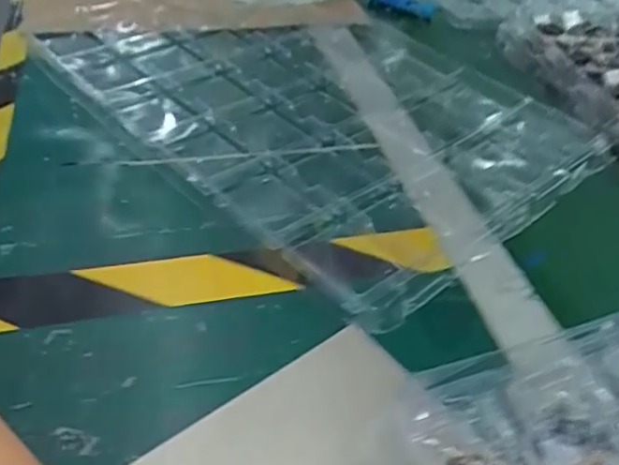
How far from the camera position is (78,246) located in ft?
1.190

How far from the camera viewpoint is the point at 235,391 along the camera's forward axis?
0.309 m

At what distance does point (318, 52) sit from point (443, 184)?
0.250 metres

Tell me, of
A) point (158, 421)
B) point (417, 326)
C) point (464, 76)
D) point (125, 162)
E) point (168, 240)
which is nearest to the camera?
point (158, 421)

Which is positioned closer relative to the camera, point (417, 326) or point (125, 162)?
point (417, 326)

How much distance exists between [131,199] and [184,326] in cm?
12.2

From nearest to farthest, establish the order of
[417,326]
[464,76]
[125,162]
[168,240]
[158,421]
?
[158,421] < [417,326] < [168,240] < [125,162] < [464,76]

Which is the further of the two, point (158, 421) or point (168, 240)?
point (168, 240)

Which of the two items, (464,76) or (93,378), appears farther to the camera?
(464,76)

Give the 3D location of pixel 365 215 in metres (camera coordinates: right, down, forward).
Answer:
(0.039, -0.012, 0.417)

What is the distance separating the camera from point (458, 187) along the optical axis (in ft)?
1.506

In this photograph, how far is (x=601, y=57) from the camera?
0.629 m

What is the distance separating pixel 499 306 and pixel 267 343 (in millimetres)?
146

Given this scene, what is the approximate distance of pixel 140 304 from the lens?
0.349 m

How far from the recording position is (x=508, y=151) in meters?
0.480

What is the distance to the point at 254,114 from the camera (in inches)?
19.46

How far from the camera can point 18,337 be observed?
32.2 centimetres

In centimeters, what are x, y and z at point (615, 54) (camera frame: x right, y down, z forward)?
(32.6, -18.9, 63.5)

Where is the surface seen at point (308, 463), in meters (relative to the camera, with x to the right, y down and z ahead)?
(0.000, 0.105, 0.274)

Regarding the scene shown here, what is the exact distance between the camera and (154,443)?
0.281 metres

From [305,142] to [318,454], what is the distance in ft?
0.837

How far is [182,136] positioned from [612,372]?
1.109 ft

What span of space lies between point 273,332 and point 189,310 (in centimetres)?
5.0
